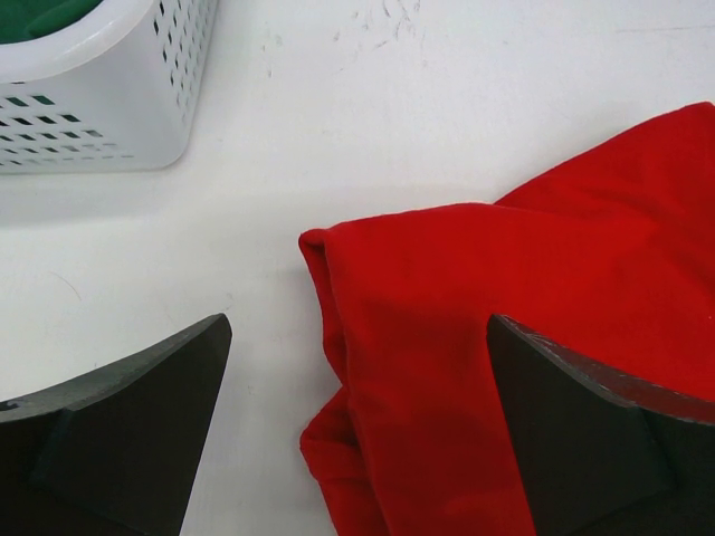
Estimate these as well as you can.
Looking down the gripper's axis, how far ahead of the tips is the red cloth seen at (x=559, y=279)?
Approx. 3.5 cm
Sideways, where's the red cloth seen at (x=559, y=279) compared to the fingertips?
Right 8.9 cm
